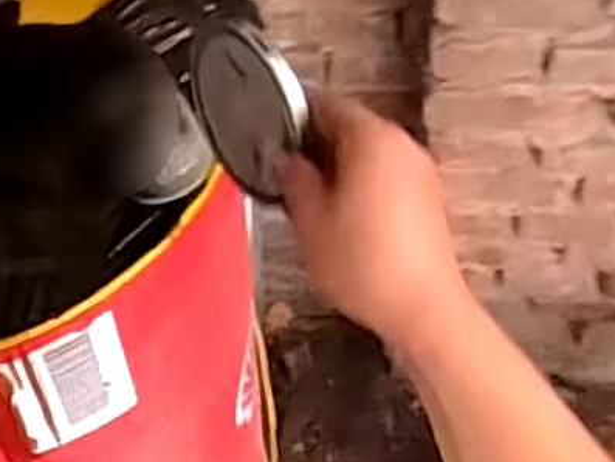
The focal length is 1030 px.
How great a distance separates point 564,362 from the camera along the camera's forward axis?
61.57 inches

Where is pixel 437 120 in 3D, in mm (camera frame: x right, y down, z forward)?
(144, -124, 1163)

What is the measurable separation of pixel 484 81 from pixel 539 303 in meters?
0.436

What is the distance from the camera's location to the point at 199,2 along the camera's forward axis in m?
0.924

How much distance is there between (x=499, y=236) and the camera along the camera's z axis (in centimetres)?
130.1

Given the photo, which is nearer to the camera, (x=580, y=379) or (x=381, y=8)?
(x=381, y=8)

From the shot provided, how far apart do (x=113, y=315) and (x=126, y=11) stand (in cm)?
30.4

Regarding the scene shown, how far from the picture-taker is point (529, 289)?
1.401 meters

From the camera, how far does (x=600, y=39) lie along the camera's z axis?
107.7 centimetres

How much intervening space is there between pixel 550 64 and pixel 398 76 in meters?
0.217

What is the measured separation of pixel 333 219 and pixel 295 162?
0.173 feet

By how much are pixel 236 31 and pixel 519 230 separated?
0.861m

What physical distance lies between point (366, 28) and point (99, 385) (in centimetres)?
57.9

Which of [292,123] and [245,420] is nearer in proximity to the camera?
[292,123]

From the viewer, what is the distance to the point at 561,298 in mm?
1421

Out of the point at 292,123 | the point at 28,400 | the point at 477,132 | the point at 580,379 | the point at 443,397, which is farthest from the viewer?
the point at 580,379

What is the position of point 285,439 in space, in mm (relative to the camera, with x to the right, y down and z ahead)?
(-34, 321, 1598)

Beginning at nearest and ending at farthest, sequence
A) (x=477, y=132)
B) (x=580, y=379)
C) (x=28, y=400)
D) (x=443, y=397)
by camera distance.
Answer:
(x=443, y=397) < (x=28, y=400) < (x=477, y=132) < (x=580, y=379)

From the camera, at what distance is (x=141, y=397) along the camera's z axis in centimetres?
90.8

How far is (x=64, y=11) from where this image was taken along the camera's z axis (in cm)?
101.5

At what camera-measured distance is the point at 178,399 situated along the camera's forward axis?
0.970 m

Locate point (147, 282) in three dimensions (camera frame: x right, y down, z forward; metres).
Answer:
(-0.128, 0.042, 0.820)
